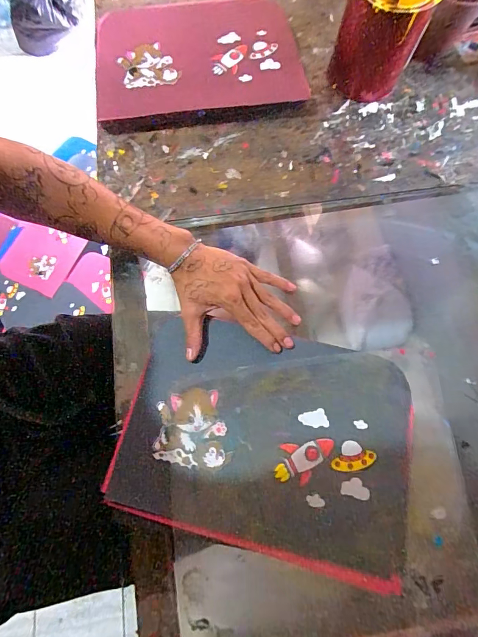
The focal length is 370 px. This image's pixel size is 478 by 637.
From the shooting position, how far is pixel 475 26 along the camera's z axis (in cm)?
57.1

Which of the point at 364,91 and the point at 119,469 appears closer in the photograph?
the point at 119,469

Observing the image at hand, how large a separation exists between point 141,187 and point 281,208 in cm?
20.0

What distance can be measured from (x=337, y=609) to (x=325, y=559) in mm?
43

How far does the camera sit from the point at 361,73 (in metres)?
0.540

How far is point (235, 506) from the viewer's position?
16.11 inches

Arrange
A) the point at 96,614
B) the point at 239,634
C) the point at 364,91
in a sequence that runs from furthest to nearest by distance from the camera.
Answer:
the point at 96,614 > the point at 364,91 > the point at 239,634

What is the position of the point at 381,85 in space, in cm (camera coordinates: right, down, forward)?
(21.6, -35.5, 55.0)

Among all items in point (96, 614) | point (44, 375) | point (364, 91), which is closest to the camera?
point (44, 375)

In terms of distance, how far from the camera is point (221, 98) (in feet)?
1.734

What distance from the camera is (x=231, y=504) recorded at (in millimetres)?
410

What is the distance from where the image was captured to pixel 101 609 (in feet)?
3.066

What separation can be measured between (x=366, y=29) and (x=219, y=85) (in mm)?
210

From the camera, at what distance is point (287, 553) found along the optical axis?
40.1 centimetres

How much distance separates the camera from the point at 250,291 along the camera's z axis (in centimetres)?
44.6

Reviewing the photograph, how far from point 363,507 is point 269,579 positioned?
12.1cm

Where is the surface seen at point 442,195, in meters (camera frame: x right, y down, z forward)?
(0.284, -0.174, 0.523)

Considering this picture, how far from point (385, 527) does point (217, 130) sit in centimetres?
54.6

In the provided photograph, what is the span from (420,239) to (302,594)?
436 mm

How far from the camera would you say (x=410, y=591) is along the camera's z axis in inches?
15.53

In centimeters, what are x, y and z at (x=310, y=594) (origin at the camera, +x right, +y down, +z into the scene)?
(7.0, 27.3, 39.4)

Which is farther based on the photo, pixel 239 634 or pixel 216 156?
pixel 216 156

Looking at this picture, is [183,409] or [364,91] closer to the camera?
[183,409]
